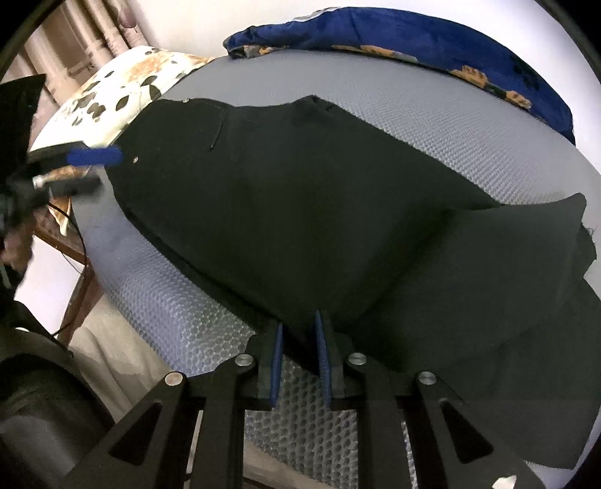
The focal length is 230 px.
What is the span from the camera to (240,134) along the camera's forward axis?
0.22m

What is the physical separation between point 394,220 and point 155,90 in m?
0.68

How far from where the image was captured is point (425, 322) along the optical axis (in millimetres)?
117

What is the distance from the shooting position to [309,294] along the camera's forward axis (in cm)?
14.5

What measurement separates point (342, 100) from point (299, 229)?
0.20m

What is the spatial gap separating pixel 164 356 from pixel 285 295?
113 mm

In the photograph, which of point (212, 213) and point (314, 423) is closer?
point (314, 423)

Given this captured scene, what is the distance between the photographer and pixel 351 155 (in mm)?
187

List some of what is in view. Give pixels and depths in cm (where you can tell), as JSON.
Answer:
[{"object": "grey honeycomb mat", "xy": [470, 124], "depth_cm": 19.7}, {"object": "blue patterned cloth", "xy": [432, 49]}, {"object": "floral pillow", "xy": [113, 90]}]

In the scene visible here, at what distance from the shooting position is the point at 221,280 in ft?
0.53

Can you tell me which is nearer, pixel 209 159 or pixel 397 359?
pixel 397 359

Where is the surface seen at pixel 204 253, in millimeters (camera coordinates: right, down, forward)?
(-75, -2, 174)

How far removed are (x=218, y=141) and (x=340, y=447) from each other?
291 millimetres

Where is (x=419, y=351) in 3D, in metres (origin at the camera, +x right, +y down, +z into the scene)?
(0.068, 0.054, 0.110)

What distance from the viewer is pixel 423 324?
11.6 cm

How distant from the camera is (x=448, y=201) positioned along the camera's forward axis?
0.512 feet

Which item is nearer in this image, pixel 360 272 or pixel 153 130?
pixel 360 272

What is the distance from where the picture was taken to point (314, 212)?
0.550ft
